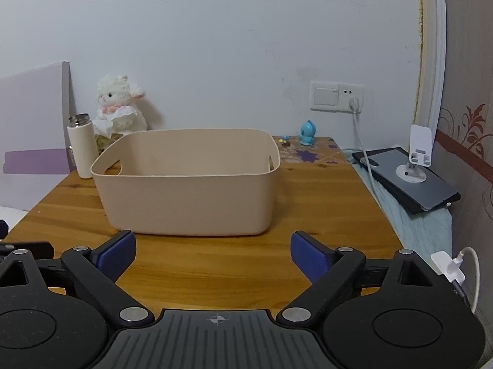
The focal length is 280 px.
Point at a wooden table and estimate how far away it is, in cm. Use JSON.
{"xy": [322, 199], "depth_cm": 51.2}
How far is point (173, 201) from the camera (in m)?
0.387
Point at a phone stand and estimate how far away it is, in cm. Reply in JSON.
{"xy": [410, 177], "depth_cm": 62.0}
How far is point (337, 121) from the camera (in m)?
0.803
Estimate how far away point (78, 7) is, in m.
0.699
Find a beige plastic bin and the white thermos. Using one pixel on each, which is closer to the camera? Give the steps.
Beige plastic bin: pixel (187, 191), depth: about 37.6 cm
White thermos: pixel (82, 147), depth: about 59.4 cm
Compare the depths: 37.6 < 59.4
Closer to the camera: beige plastic bin
